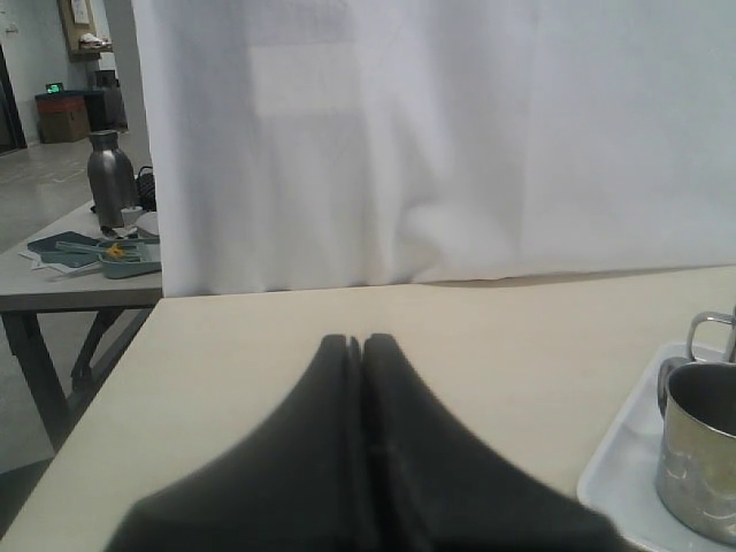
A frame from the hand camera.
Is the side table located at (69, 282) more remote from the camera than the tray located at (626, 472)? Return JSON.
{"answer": true}
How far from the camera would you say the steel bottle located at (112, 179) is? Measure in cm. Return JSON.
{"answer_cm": 111.6}
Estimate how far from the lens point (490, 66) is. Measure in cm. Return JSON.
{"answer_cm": 64.0}
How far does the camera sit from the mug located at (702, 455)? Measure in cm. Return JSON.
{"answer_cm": 34.2}
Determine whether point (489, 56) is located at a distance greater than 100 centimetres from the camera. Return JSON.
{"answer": false}
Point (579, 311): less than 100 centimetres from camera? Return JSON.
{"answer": true}
